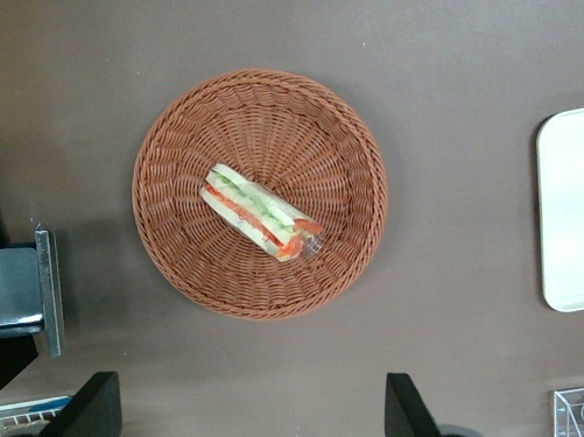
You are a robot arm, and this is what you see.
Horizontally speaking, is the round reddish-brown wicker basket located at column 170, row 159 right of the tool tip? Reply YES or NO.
NO.
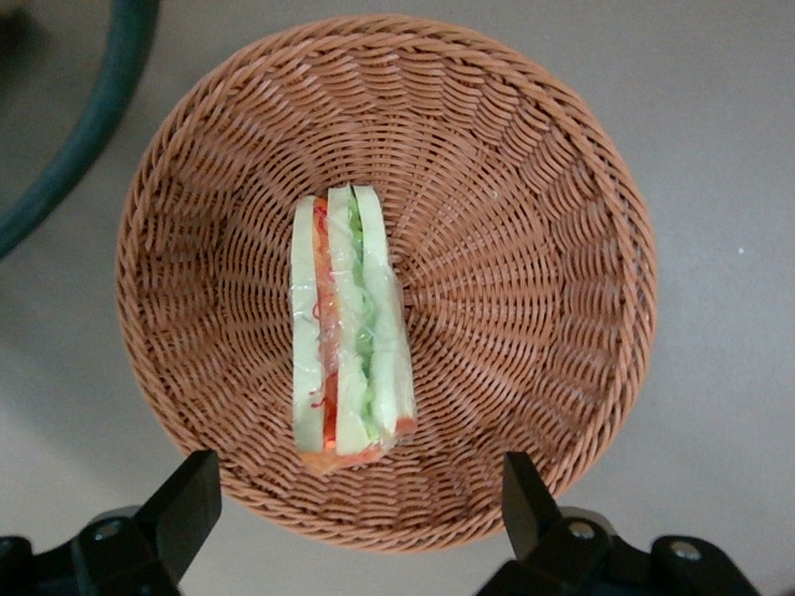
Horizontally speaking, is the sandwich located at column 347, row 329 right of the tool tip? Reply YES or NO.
NO.
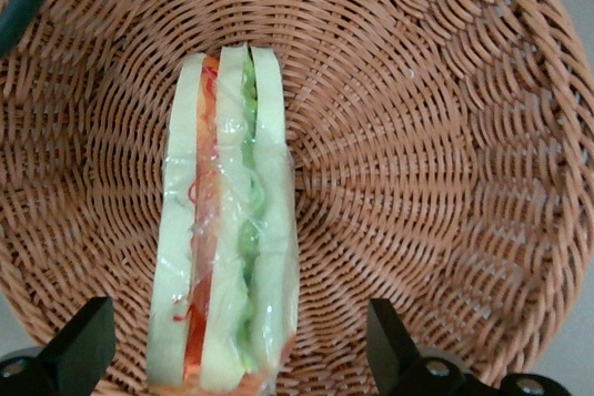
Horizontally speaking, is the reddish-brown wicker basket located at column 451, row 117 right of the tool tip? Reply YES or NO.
YES.
